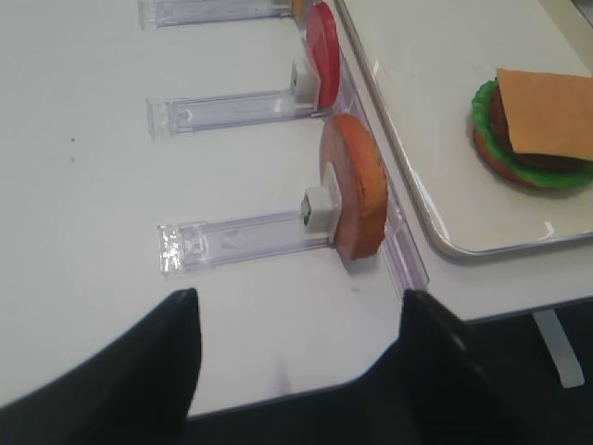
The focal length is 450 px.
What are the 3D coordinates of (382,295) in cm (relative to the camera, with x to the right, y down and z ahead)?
(6.1, 6.7, 32.8)

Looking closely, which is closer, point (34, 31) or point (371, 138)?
point (371, 138)

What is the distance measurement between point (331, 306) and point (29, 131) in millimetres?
282

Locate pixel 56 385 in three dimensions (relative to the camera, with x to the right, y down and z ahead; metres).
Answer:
(-0.039, 0.030, 0.074)

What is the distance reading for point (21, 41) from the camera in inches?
16.81

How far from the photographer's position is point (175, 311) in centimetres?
10.2

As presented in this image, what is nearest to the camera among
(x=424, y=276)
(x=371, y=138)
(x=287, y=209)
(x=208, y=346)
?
(x=371, y=138)

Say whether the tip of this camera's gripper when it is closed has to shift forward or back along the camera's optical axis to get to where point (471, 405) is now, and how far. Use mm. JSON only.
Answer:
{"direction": "back", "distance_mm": 45}

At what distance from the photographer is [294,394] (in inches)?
11.38

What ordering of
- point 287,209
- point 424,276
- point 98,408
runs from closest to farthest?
point 98,408, point 424,276, point 287,209

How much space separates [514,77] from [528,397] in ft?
1.21

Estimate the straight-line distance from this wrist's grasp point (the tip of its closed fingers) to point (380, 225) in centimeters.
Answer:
16.2

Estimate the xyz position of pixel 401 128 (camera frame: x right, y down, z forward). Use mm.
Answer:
(94, -67, 411)

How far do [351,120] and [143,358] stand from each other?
0.23 m

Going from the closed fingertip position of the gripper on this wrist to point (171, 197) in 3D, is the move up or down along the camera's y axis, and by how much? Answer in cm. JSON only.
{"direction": "up", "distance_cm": 3.2}

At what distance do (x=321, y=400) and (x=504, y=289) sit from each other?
15.8 cm

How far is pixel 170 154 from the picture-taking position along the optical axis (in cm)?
37.5

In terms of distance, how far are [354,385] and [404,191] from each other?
0.16m

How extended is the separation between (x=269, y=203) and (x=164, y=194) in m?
0.08

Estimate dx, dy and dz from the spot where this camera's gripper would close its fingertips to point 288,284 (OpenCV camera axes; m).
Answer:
(-0.008, 0.031, 0.205)

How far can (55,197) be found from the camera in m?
0.35

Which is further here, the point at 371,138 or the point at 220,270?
the point at 220,270

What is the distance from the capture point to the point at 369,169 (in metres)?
0.26

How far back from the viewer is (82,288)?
31.2 centimetres

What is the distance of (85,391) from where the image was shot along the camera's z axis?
72 millimetres

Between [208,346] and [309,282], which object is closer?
[208,346]

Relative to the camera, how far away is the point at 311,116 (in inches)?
16.13
